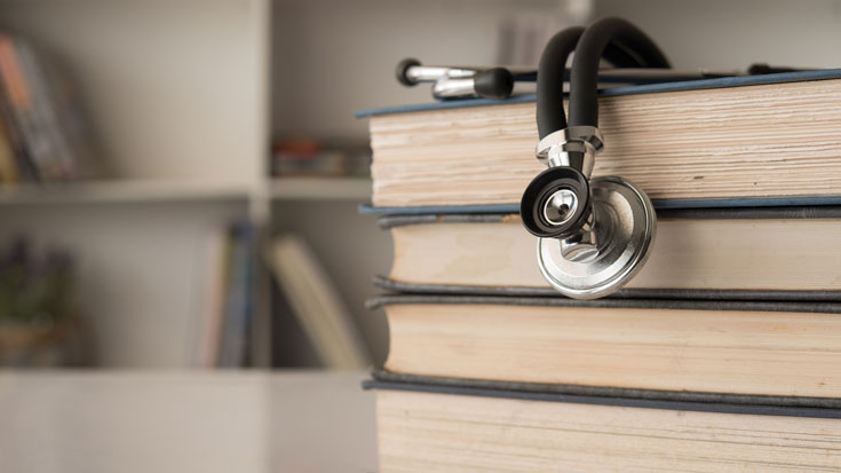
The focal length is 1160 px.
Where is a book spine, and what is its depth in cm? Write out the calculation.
Position in the image: (45, 116)
Endpoints: (21, 39), (65, 180)
Apparent size = √((65 − 21)² + (180 − 39)²) = 148 px
Physical size ≈ 22.8 cm
Distance from the camera = focal length × physical size / apparent size = 1160 × 22.8 / 148 = 178.7 cm
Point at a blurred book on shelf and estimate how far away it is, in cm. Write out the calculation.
Position in the image: (225, 297)
Endpoints: (219, 365), (233, 222)
Apparent size = √((233 − 219)² + (365 − 222)²) = 144 px
Physical size ≈ 22.0 cm
Distance from the camera = focal length × physical size / apparent size = 1160 × 22.0 / 144 = 177.2 cm
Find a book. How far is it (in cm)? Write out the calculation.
Position in the image: (238, 296)
Endpoints: (232, 367), (245, 221)
Apparent size = √((245 − 232)² + (367 − 221)²) = 147 px
Physical size ≈ 22.3 cm
Distance from the camera = focal length × physical size / apparent size = 1160 × 22.3 / 147 = 176.0 cm
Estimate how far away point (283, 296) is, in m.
1.836
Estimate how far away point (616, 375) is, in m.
0.738
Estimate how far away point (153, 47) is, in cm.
201.6
